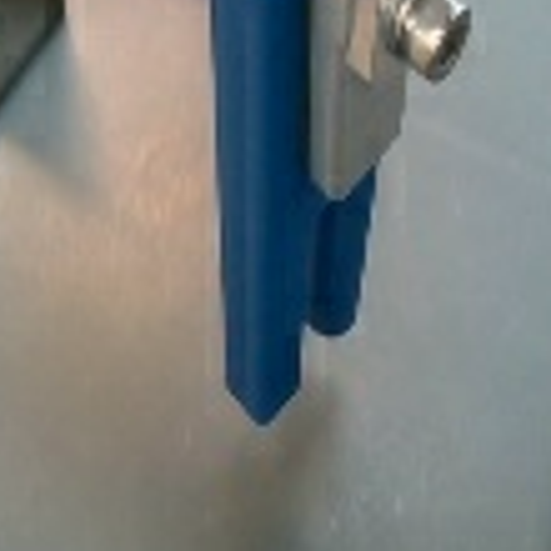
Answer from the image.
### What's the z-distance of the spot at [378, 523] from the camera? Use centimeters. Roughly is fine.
Depth: 21 centimeters.

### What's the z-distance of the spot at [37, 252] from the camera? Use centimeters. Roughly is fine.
Depth: 24 centimeters.

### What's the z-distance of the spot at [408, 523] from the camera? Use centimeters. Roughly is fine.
Depth: 21 centimeters.

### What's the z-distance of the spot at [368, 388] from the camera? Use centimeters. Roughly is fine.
Depth: 23 centimeters.

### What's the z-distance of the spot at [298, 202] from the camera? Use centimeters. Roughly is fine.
Depth: 15 centimeters.

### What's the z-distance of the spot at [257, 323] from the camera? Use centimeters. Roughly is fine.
Depth: 17 centimeters.

